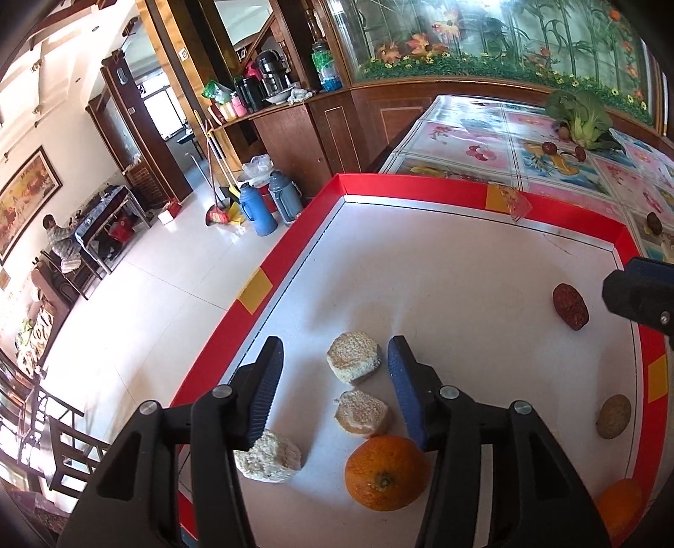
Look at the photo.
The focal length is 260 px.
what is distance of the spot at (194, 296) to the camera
Roughly 146.5 cm
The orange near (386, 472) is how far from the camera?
Roughly 6.9 cm
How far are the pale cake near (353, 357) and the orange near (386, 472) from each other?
Roughly 5.7 cm
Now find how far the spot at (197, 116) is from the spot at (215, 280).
Roughly 120.9 cm
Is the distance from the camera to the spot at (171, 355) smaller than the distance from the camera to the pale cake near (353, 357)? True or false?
False
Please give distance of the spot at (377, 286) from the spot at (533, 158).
Roughly 28.5 cm
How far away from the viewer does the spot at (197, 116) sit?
Roughly 141.5 cm
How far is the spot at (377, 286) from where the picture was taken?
Roughly 15.9 cm
